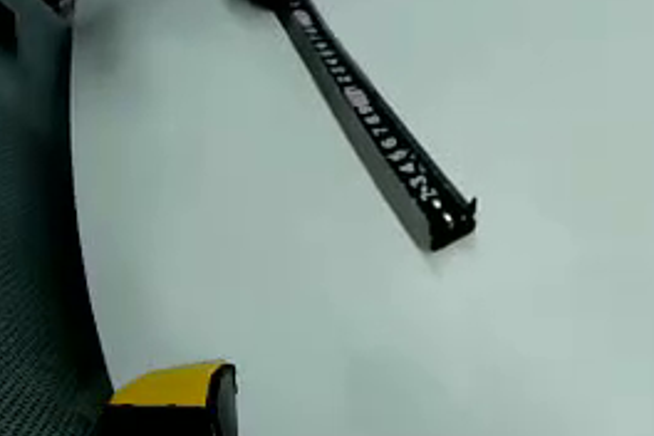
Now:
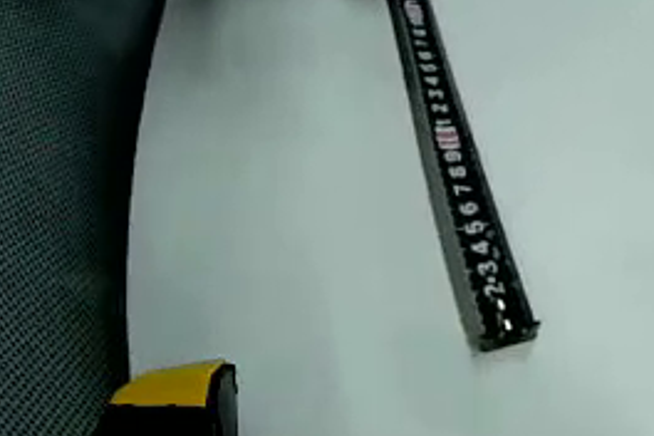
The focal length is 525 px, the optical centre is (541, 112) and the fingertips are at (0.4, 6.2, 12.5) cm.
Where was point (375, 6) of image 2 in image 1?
[267, 21]
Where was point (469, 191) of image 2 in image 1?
[392, 139]
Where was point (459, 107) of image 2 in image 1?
[362, 77]
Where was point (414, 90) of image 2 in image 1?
[320, 75]
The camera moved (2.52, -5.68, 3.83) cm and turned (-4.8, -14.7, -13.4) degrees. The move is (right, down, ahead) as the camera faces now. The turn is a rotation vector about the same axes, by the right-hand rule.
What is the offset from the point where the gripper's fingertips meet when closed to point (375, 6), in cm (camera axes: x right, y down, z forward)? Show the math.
Match in image 1: (267, 21)
Lens distortion: too large to triangulate
Depth by eye ≈ 32.2 cm
Right of the camera ≈ -10.7 cm
Down from the camera ≈ -6.8 cm
Offset = (right, down, depth) - fingertips = (-10.7, -6.8, 32.2) - (0.4, 6.2, 12.5) = (-11.1, -13.0, 19.7) cm
Would closing now pinch that exact spot? no
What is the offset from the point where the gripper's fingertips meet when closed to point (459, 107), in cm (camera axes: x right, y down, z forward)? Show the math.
Match in image 1: (362, 77)
Lens distortion: small
With the camera's turn undone = (362, 77) rotated by (4.8, 14.7, 13.4) degrees = (518, 12)
Parallax in y = 12 - 107 = -95 px
Pixels from centre = 12 - 112 = -100 px
Depth = (focal length * move down - pixels from centre * move ahead) / parallax = (525 * (-5.68) - (-100) * 3.83) / (-95) = (-2982 - (-383)) / (-95) = -2599 / (-95) = 27.4 cm
Right of the camera = (x - centre x) * depth / focal length = (459 - 541) * 27.4 / 525 = -4.3 cm
Down from the camera = (y - centre y) * depth / focal length = (107 - 112) * 27.4 / 525 = -0.3 cm
Offset = (right, down, depth) - fingertips = (-4.3, -0.3, 27.4) - (0.4, 6.2, 12.5) = (-4.7, -6.5, 14.9) cm
Would closing now pinch that exact spot? no
